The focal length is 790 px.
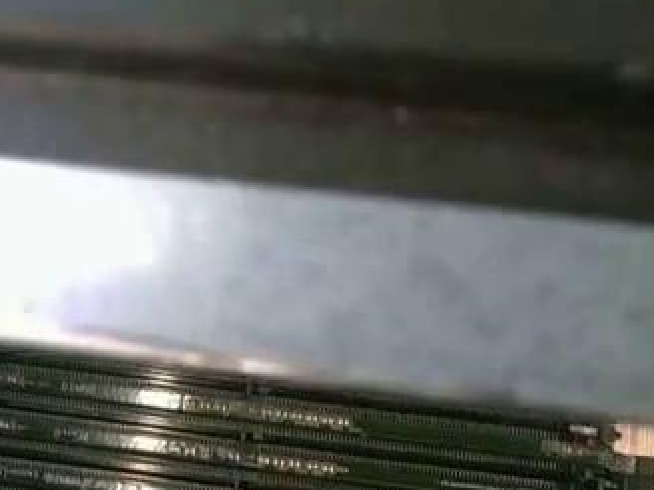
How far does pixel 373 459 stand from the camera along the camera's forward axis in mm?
172

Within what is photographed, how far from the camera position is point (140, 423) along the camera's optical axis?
177 millimetres

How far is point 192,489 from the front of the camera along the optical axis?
17.3 cm

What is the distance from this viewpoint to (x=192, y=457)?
17.5cm

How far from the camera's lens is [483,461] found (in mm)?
170

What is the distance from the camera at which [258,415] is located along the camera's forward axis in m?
0.17

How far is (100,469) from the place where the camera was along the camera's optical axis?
17.6 cm

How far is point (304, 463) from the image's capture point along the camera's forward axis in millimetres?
173

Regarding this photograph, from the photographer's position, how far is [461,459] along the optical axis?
0.17 meters

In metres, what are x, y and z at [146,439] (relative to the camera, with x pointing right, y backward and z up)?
(-0.040, -0.176, -0.044)
